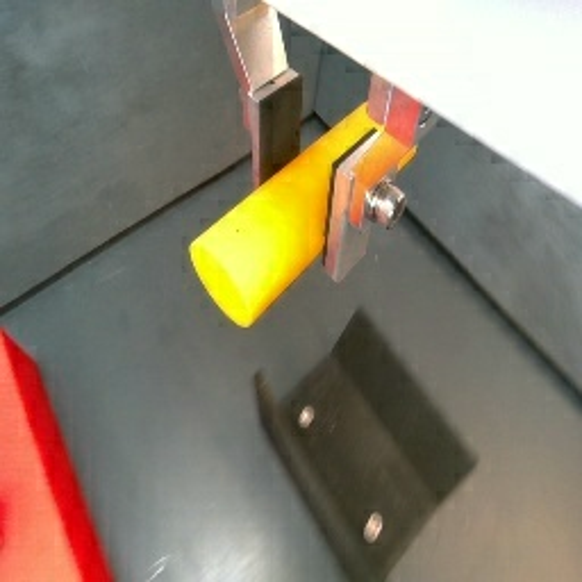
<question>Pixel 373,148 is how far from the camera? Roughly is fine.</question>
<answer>Roughly 12 centimeters</answer>
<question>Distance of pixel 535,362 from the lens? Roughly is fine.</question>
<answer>Roughly 31 centimeters</answer>
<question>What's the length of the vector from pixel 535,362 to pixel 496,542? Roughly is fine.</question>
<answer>Roughly 13 centimeters</answer>
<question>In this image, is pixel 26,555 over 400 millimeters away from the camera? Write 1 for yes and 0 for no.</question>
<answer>0</answer>
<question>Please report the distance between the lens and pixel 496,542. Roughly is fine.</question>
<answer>Roughly 25 centimeters</answer>
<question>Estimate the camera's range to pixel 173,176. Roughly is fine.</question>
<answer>Roughly 38 centimeters</answer>
